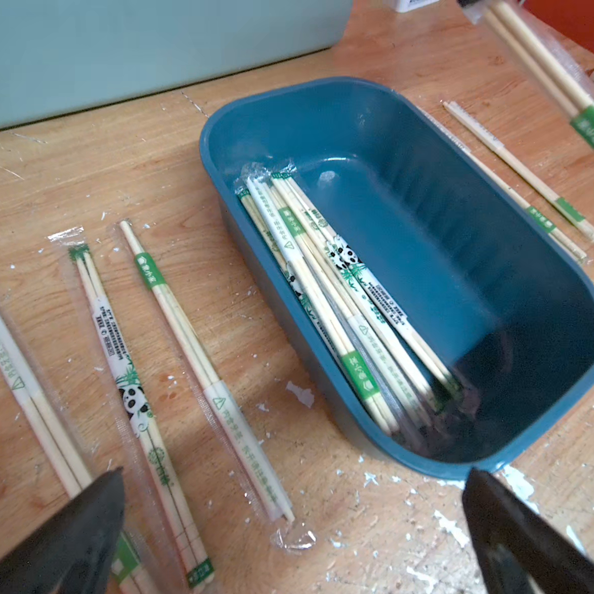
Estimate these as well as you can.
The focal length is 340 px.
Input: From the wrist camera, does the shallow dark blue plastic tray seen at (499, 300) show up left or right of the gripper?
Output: Right
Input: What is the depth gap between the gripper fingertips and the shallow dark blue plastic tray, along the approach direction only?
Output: About 5.9 in
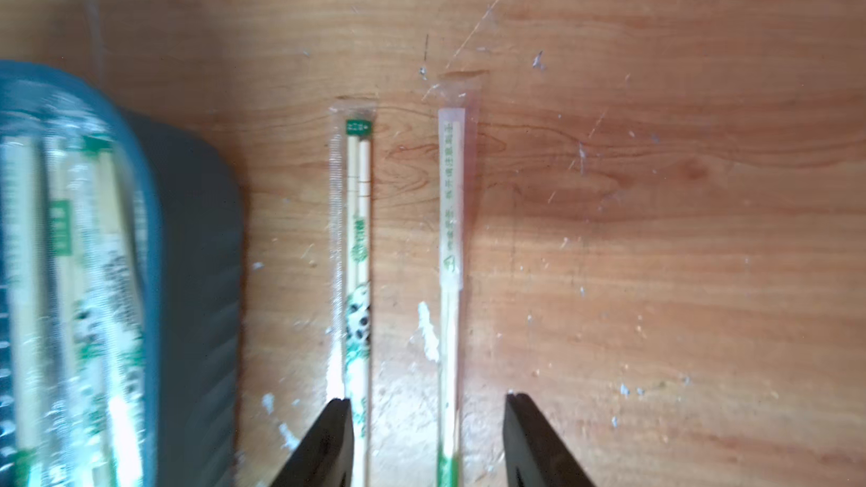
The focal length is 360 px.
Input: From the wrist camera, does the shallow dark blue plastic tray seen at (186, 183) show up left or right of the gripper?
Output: Left
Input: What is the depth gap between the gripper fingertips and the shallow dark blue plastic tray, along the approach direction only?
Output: About 2.3 in
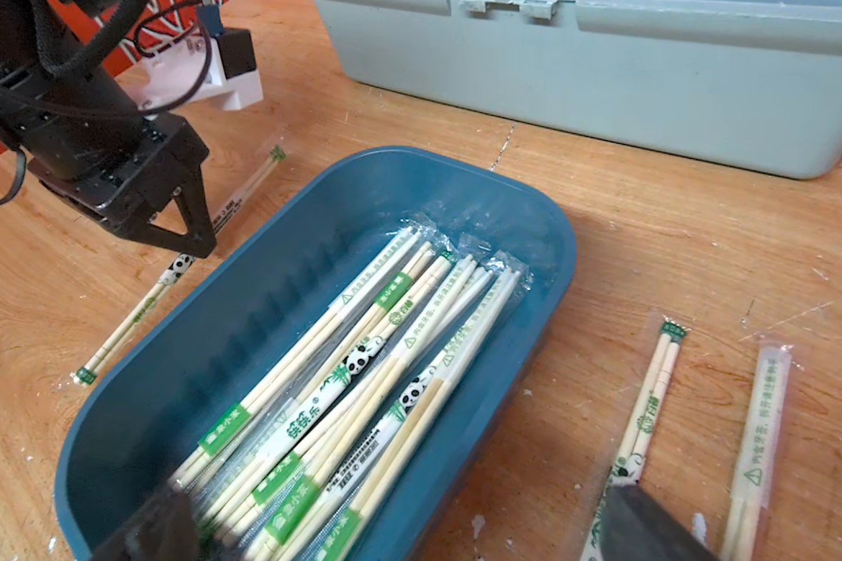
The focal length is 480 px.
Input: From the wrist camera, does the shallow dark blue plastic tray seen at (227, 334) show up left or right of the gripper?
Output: Left
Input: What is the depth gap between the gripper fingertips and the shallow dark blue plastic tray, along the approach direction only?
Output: About 6.6 in
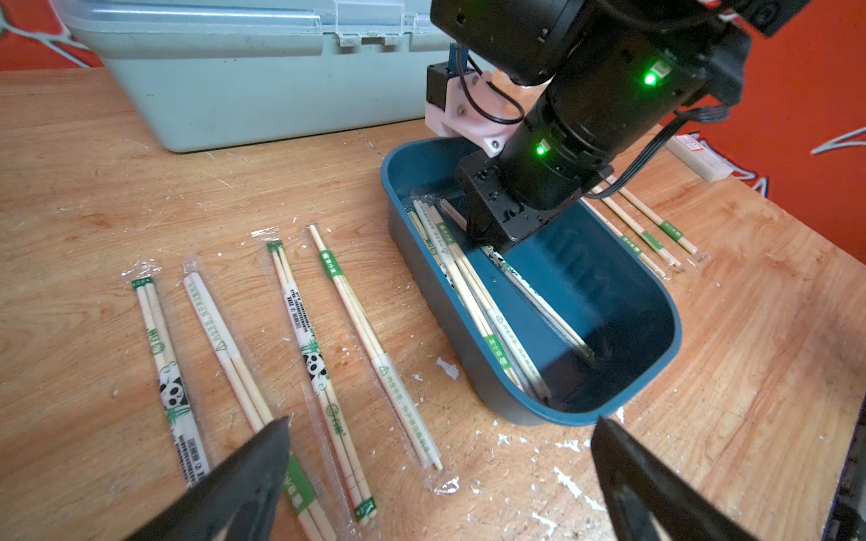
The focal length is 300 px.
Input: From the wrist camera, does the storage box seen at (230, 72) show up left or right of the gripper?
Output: Left
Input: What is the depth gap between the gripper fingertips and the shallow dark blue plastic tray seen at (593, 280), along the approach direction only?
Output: About 7.0 in
